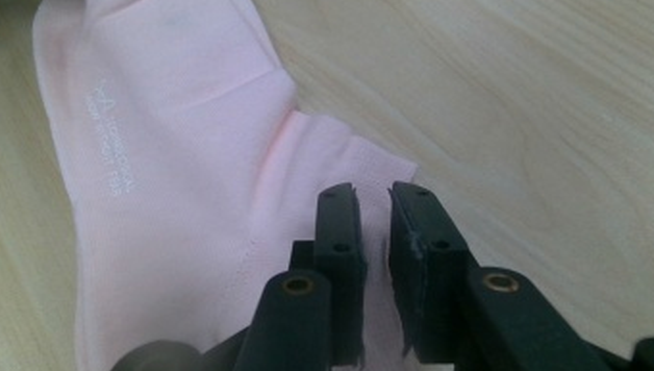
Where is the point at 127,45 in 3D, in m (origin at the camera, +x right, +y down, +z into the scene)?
(-0.071, -0.050, 0.151)

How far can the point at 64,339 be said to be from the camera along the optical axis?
0.381 feet

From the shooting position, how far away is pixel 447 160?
0.132 meters

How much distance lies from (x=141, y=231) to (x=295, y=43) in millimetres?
91

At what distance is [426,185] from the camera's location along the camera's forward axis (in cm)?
12.8

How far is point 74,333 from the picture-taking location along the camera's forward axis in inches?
4.49

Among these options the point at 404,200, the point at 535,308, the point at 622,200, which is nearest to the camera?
the point at 535,308

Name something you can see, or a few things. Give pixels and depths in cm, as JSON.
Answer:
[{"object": "sock", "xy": [179, 156], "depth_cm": 11.9}]

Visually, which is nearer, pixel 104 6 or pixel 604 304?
pixel 604 304

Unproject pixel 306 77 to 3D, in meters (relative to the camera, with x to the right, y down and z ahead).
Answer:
(-0.007, -0.039, 0.152)

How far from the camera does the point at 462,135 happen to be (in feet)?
0.445

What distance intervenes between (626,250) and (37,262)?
0.173 m

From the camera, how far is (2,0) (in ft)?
0.607

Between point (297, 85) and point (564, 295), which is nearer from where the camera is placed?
point (564, 295)

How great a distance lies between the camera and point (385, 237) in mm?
99

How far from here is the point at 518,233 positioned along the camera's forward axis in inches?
4.70

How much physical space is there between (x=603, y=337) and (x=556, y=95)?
0.078m

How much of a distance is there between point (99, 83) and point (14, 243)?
0.191 feet
